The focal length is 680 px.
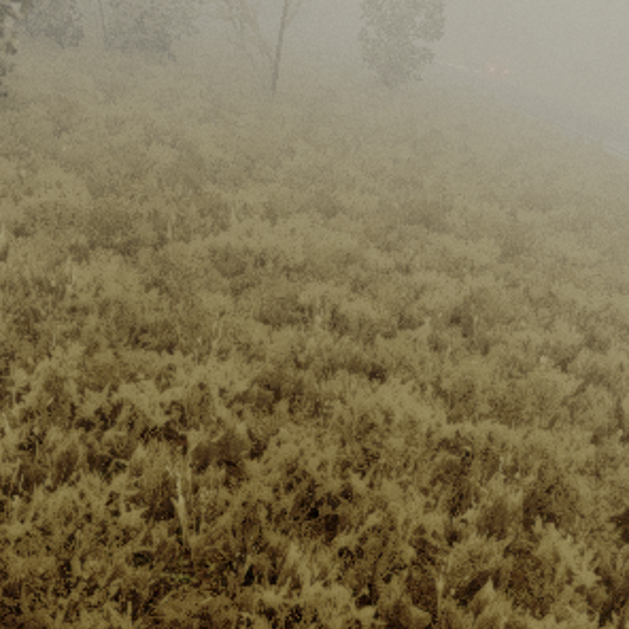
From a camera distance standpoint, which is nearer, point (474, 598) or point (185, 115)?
point (474, 598)

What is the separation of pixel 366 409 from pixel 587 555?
1.84 m

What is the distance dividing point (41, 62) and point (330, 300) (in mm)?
13438

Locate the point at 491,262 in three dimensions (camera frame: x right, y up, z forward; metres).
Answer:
(2.51, 0.74, 9.28)

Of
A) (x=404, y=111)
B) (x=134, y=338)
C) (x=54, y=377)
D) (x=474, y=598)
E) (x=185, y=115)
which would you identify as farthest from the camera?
(x=404, y=111)

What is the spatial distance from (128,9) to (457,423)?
65.8 ft

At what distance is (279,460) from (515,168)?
13.1 meters

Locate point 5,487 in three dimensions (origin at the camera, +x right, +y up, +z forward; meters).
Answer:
(-1.87, -1.05, 4.92)

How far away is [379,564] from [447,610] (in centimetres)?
53

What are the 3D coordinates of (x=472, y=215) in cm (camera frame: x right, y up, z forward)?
(282, 177, 1165)

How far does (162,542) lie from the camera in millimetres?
4467

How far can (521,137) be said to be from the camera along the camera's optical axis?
2277cm

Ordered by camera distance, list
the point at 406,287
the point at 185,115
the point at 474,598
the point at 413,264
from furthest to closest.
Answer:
the point at 185,115 > the point at 413,264 > the point at 406,287 > the point at 474,598

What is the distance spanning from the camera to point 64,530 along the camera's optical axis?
4.12 metres

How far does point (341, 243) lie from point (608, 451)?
453cm

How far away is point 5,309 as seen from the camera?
253 inches

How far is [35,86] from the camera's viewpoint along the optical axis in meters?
14.8

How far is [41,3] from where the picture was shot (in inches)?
796

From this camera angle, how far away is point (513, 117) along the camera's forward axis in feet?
83.0

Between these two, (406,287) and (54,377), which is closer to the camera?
(54,377)

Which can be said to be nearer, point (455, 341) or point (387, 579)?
point (387, 579)
